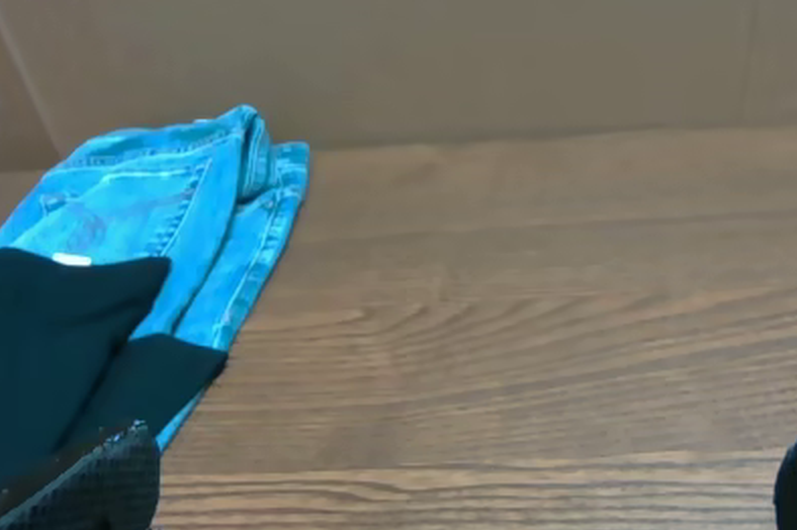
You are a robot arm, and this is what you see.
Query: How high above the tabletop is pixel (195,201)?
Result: 0.033 m
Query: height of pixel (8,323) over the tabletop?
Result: 0.028 m
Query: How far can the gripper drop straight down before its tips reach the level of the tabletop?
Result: 0.168 m
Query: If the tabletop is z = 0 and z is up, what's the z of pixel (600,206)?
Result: 0.000 m
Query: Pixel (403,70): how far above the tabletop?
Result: 0.070 m
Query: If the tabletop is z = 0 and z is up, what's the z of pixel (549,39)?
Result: 0.088 m
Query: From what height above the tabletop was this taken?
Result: 0.246 m
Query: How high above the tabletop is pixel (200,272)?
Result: 0.016 m
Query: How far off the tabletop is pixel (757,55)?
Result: 0.063 m
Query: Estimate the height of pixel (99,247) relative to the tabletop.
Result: 0.029 m
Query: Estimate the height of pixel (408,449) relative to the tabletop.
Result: 0.000 m
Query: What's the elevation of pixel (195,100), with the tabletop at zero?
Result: 0.056 m
